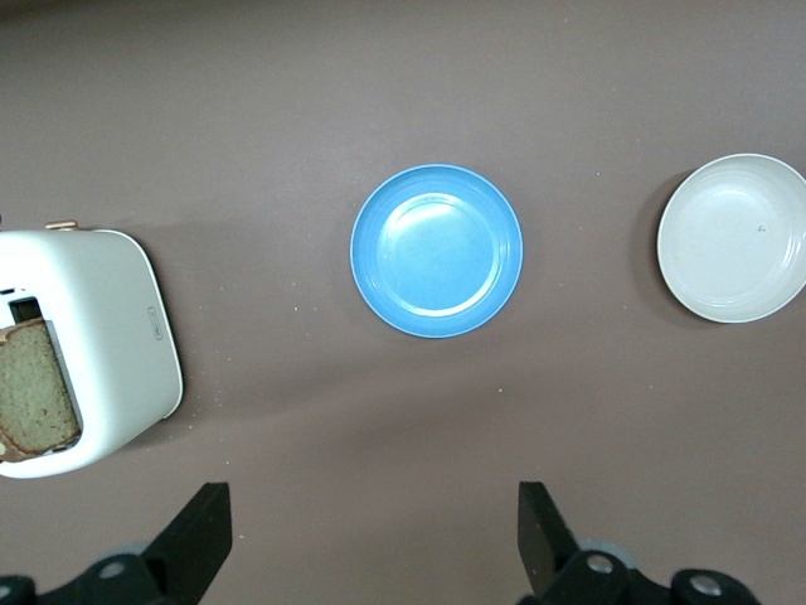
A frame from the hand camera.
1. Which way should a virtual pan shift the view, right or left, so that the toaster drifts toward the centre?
Left
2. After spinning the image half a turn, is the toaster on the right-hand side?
Yes
